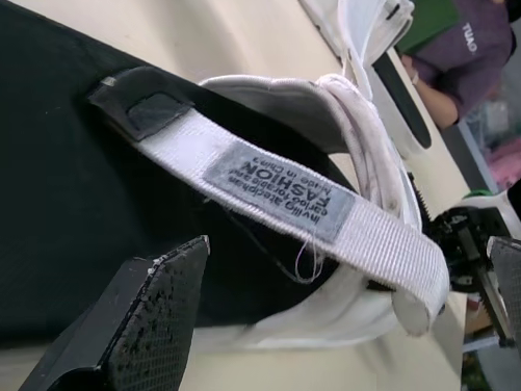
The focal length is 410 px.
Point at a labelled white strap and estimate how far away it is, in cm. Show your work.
Location: (266, 187)
Edges: (167, 125), (446, 294)
Size in the image = √((446 - 167)² + (294 - 125)²) = 326 px
Real size ≈ 9.5 cm
Distance = focal length · real size / size in the image = 410 · 9.5 / 326 = 11.9 cm
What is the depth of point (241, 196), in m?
0.11
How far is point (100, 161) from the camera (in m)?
0.11
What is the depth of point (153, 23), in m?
0.19
